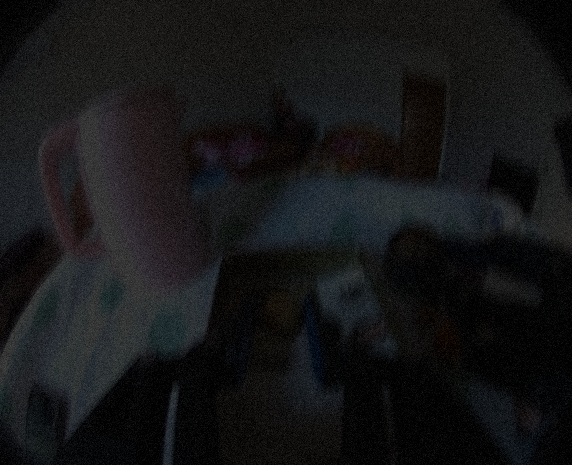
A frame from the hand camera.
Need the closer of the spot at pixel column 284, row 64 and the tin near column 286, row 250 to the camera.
The tin near column 286, row 250.

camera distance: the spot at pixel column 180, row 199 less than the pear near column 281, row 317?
No.

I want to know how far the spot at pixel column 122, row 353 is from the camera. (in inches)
Roughly 6.1 inches.

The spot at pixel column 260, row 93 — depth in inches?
Roughly 136.2 inches.

